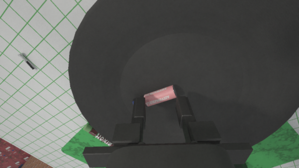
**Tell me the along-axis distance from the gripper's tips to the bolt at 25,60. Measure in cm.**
3 centimeters

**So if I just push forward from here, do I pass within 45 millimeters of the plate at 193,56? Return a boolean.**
false

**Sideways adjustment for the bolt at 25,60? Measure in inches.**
6 inches to the left

